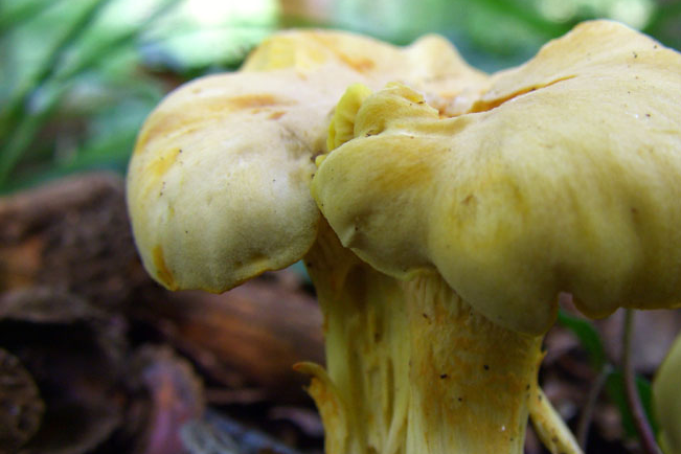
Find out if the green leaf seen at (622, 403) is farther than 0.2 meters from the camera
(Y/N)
N
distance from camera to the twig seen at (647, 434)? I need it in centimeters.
Its depth is about 11.5 centimeters.
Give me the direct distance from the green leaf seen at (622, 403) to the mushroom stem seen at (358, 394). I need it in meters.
About 0.042 meters, straight-line.
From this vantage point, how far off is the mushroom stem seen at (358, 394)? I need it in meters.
The camera is 0.110 meters from the mushroom stem seen at (358, 394).
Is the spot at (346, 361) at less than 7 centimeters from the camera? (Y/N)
N
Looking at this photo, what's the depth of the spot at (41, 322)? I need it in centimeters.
Estimated at 13.7 centimeters.
